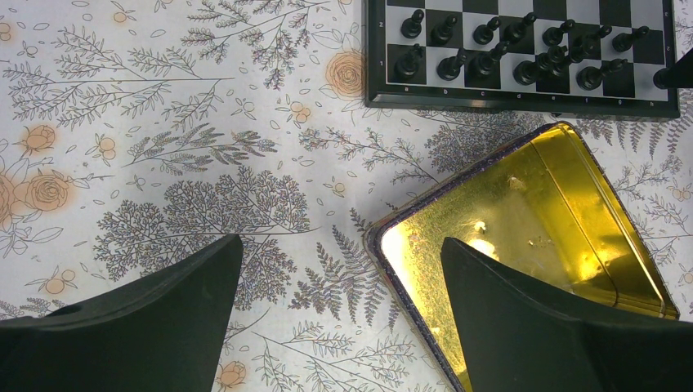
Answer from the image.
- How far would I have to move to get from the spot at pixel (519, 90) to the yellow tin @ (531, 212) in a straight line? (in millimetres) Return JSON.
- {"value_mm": 102}
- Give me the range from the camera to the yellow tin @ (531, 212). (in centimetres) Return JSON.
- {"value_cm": 29.5}
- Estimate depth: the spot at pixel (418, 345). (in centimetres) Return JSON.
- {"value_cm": 27.8}
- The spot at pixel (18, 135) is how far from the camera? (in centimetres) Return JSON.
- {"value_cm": 24.8}
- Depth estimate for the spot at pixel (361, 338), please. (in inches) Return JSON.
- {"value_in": 10.7}
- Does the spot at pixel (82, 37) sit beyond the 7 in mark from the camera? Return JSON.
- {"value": true}
